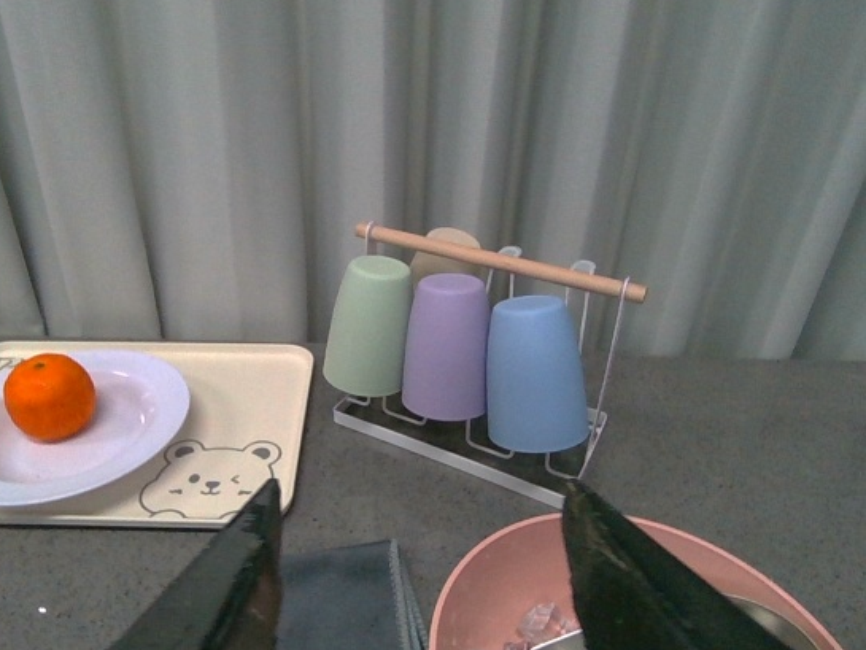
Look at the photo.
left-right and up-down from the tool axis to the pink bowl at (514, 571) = 3 inches to the right and 9 inches down
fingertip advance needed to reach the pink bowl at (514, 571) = 7 inches
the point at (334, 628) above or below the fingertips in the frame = below
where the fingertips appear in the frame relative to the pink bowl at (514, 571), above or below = above
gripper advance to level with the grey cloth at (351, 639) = 7 inches
